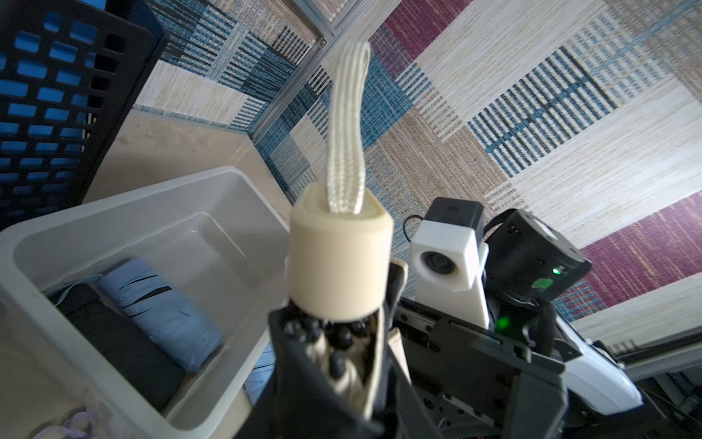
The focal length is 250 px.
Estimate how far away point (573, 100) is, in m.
0.494
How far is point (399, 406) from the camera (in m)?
0.062
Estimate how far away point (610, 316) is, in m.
0.521
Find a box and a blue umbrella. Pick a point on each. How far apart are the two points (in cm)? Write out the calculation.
Box: pixel (152, 213), depth ≈ 31.9 cm
Blue umbrella: pixel (159, 308), depth ≈ 31.3 cm
Gap in the image plane ≈ 11.5 cm
Depth gap = 31.9 - 31.3 = 0.6 cm
Straight-line distance = √(gap in the image plane² + depth gap²) = √(11.5² + 0.6²) = 11.5 cm
